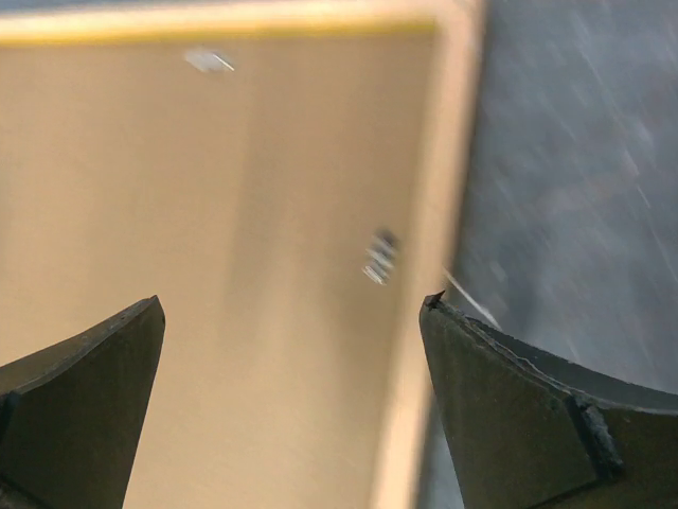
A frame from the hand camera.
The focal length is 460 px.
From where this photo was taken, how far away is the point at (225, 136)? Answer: Approximately 25.3cm.
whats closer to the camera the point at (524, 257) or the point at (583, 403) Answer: Going with the point at (583, 403).
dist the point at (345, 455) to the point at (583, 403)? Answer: That's roughly 17.2cm.
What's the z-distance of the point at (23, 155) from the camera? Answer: About 29.1cm.
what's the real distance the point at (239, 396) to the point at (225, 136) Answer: Around 14.3cm, point to point.
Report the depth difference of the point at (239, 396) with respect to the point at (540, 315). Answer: 3.1cm behind.
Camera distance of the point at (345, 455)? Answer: 22.3cm from the camera.
